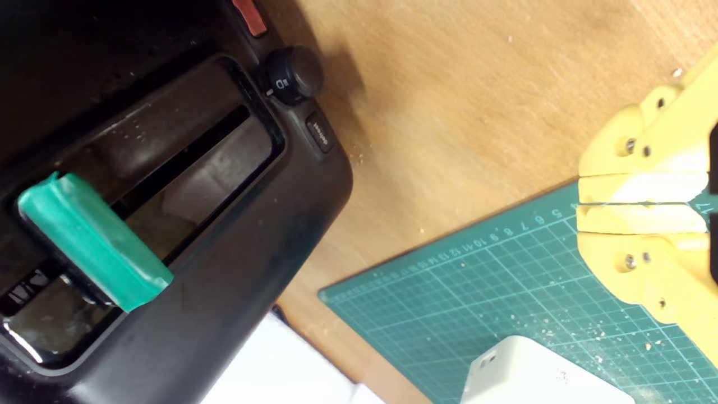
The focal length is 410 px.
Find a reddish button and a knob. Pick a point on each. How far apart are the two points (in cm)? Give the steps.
Reddish button: at (258, 26), depth ≈ 27.4 cm
Knob: at (295, 73), depth ≈ 27.0 cm
Gap in the image plane ≈ 4.1 cm
Depth gap = 27.4 - 27.0 = 0.4 cm
Total distance = √(gap in the image plane² + depth gap²) = √(4.1² + 0.4²) = 4.1 cm
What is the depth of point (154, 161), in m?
0.216
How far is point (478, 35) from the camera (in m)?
0.272
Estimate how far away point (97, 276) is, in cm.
17.5
